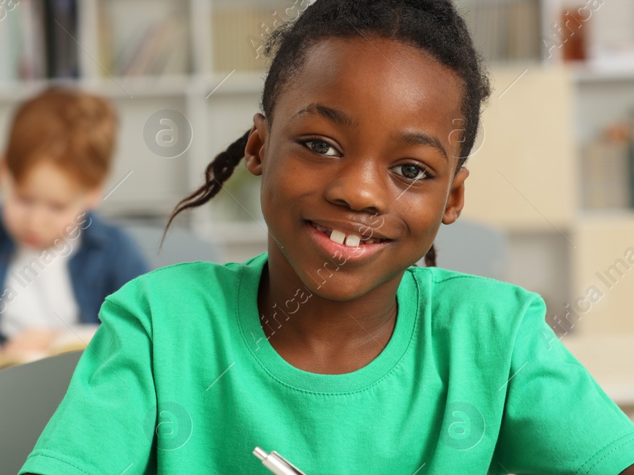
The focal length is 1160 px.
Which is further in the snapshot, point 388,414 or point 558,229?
point 558,229

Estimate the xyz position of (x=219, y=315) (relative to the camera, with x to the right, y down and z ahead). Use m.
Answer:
(-0.10, 0.08, 1.18)

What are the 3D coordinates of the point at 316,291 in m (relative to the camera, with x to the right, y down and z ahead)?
(0.00, 0.05, 1.13)

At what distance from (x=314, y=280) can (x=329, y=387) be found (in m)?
0.11

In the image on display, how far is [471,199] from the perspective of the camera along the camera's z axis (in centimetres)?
451

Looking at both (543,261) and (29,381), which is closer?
(29,381)

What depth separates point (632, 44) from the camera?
465 cm

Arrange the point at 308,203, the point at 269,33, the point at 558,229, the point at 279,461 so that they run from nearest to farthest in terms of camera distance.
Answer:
1. the point at 279,461
2. the point at 308,203
3. the point at 269,33
4. the point at 558,229

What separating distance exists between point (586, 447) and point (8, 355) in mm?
1567

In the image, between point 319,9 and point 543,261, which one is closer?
point 319,9

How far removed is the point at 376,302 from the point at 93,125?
1.95 meters

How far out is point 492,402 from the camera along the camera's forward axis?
115 centimetres

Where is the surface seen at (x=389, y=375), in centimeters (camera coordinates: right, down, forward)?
(7, 14, 116)

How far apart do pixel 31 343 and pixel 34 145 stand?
0.70 metres

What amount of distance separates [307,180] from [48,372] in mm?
472

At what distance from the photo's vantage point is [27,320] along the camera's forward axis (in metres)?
2.86

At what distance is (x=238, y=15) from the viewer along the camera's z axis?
15.1 ft

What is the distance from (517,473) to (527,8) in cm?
361

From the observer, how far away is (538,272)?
189 inches

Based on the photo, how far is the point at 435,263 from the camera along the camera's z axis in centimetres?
141

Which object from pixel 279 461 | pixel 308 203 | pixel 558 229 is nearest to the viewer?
pixel 279 461

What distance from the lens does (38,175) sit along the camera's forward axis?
9.52ft

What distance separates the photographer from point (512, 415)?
3.73 ft
